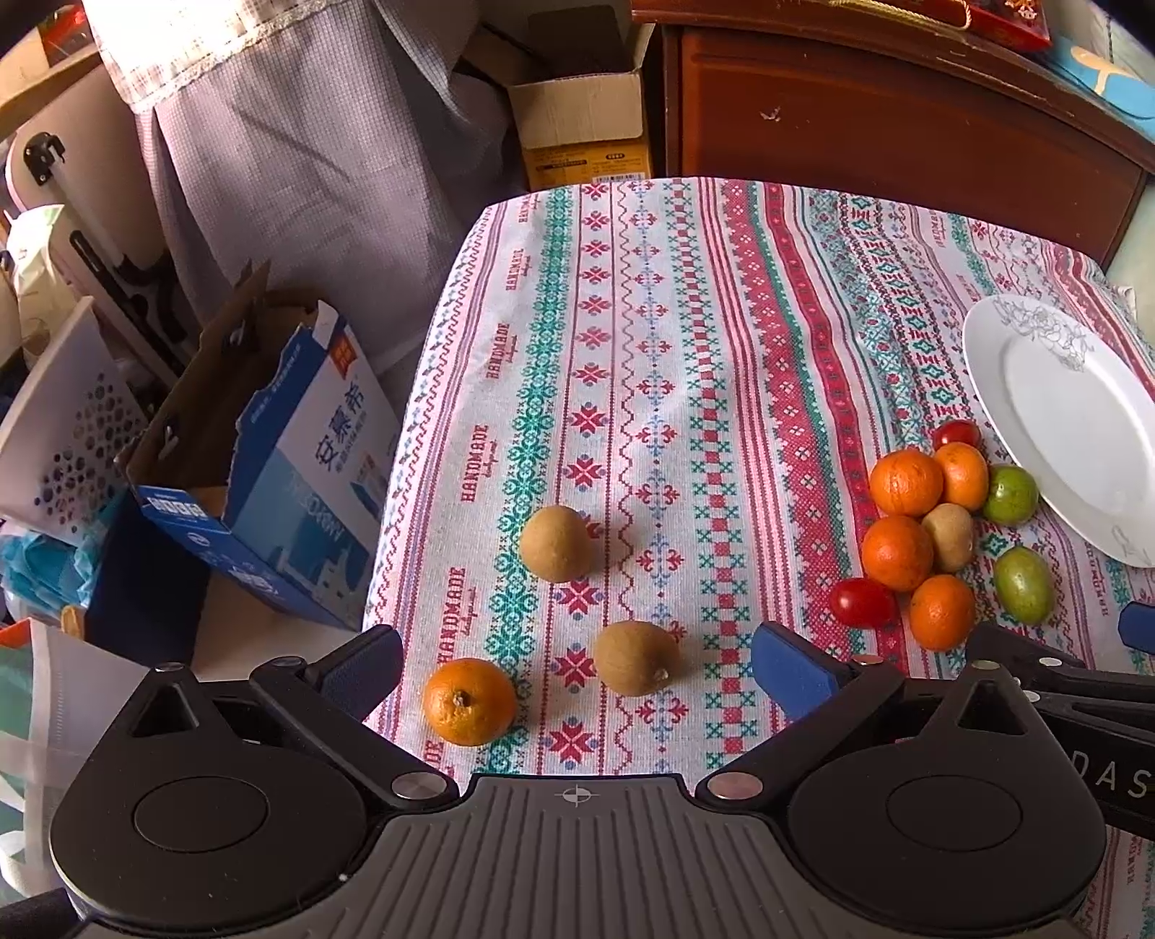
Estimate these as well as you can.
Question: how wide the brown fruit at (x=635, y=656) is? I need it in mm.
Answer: 29 millimetres

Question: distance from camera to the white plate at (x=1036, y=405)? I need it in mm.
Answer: 229 millimetres

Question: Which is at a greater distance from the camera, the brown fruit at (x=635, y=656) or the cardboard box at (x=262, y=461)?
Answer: The cardboard box

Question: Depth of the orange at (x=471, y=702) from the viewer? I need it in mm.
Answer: 163 millimetres

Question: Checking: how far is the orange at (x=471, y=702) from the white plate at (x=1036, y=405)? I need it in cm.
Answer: 33.4 centimetres

